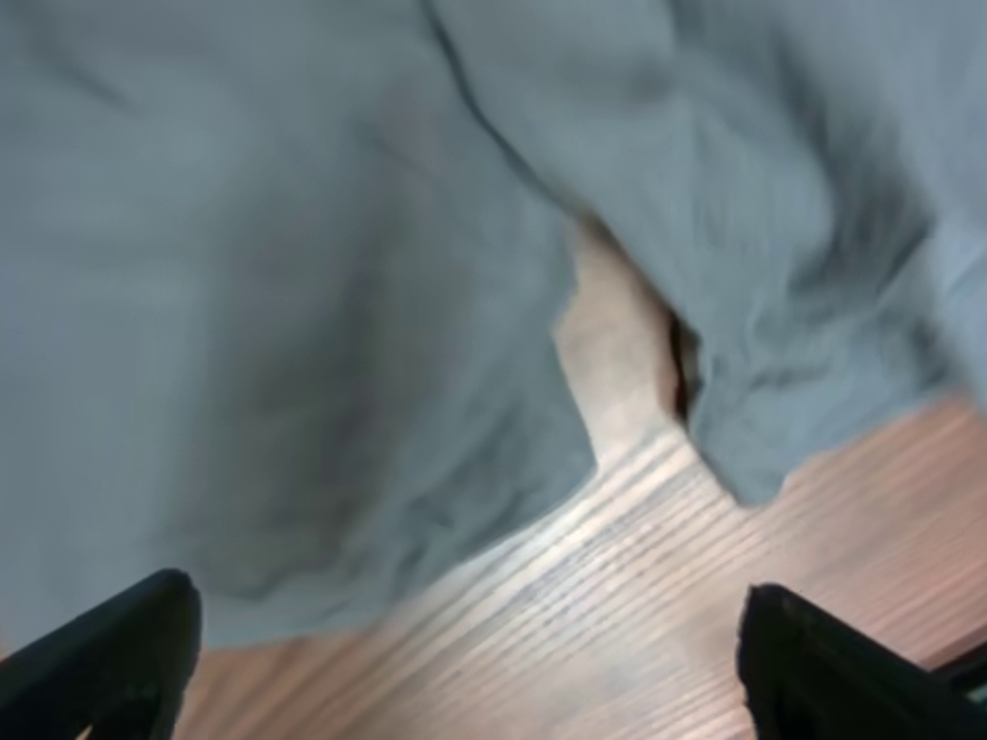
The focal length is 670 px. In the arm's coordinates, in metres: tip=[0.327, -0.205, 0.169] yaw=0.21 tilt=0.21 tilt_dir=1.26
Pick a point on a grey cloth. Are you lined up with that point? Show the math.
Grey cloth: at (227, 270)
Spot straight below the gripper: (426, 344)
Gap right in the image: about -0.072 m
Gap up in the image: about 0.027 m
Image right, in the arm's axes = (cos(yaw), sin(yaw)) = (cos(0.21), sin(0.21)) = (0.978, 0.208)
Image up, in the arm's axes = (-sin(yaw), cos(yaw)) = (-0.208, 0.978)
Move = gap right * image right + gap up * image up = -0.072 * (0.978, 0.208) + 0.027 * (-0.208, 0.978) = (-0.076, 0.011) m
Target = tip + move = (0.327, -0.205) + (-0.076, 0.011) = (0.251, -0.194) m
Distance to move = sqrt((-0.076)^2 + 0.011^2) = 0.077 m
Lined up (within 0.02 m)? 0.077 >= 0.02, so no
